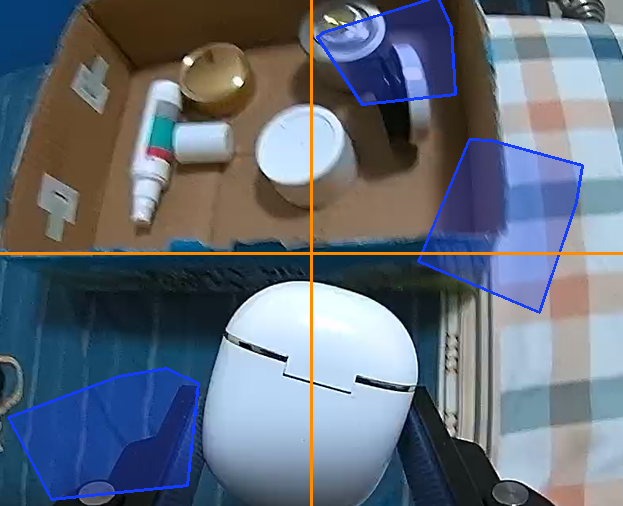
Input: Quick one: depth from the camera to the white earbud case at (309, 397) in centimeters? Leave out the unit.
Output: 9.9
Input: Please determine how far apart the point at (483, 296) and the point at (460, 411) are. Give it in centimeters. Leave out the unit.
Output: 7.8
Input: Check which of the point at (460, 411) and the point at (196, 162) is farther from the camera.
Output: point at (196, 162)
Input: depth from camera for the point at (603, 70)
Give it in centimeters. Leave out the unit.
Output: 34.2
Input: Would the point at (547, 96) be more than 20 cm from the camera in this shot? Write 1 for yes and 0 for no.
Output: 1
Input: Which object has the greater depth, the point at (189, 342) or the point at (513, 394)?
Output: point at (189, 342)
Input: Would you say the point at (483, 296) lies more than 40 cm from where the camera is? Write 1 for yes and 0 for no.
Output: 0
